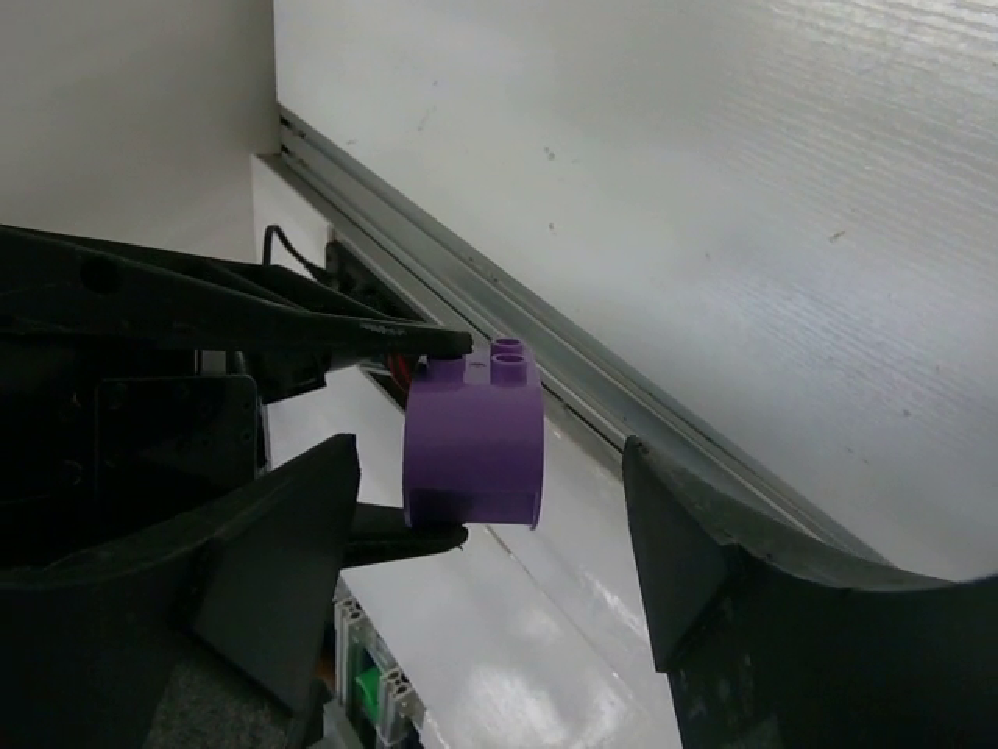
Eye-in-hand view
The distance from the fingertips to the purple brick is 1.3 cm.
